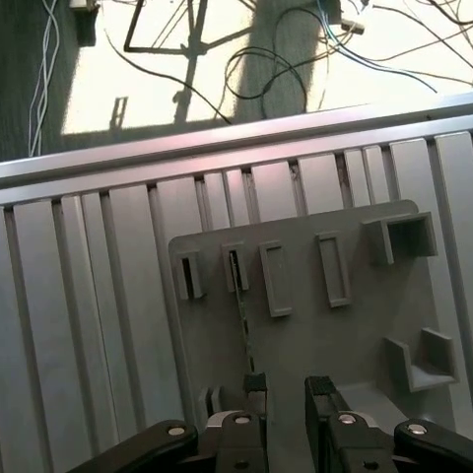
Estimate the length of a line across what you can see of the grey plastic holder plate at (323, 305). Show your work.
Real size ≈ 21.1 cm
Edges: (180, 364), (436, 321)
Size in the image = √((436 - 180)² + (364 - 321)²) = 260 px
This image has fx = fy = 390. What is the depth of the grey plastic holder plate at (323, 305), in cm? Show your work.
Distance = focal length × real size / size in the image = 390 × 21.1 / 260 = 31.6 cm
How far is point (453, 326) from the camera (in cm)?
32.4
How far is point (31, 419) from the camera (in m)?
0.313
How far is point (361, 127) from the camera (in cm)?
33.2
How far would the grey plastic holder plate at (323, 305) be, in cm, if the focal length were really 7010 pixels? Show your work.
Distance = focal length × real size / size in the image = 7010 × 21.1 / 260 = 568.9 cm
